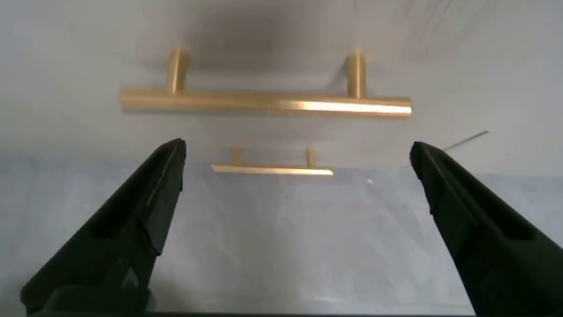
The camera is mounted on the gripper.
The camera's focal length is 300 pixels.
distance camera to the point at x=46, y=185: 55.3cm
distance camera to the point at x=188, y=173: 55.2cm
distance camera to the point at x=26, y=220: 54.2cm
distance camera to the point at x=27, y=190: 55.2cm
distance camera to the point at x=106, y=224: 8.6cm
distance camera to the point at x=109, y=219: 8.7cm
